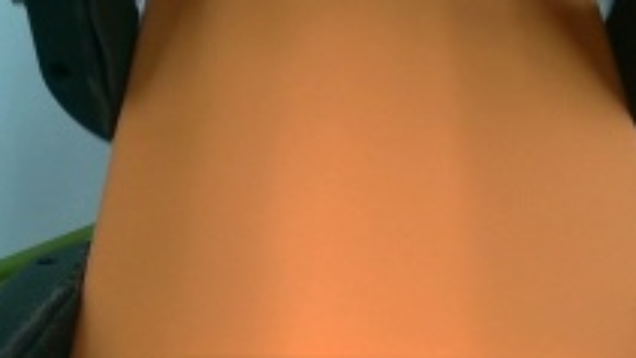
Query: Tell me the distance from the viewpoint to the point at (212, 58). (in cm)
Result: About 9.4 cm from the camera.
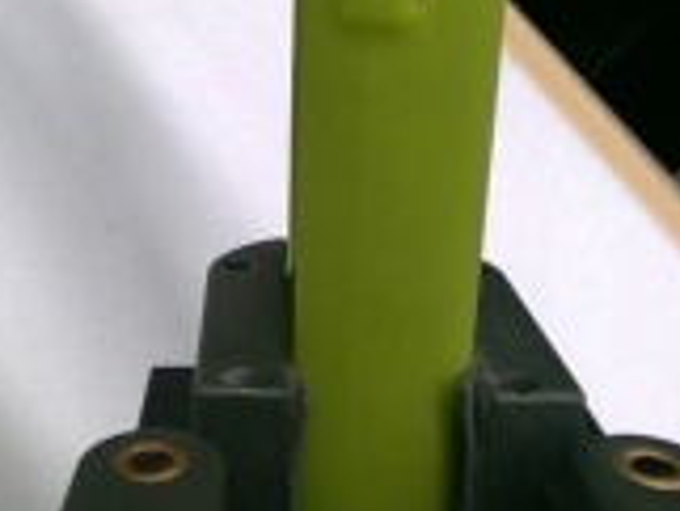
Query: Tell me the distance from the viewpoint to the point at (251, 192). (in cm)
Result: About 25.3 cm from the camera.
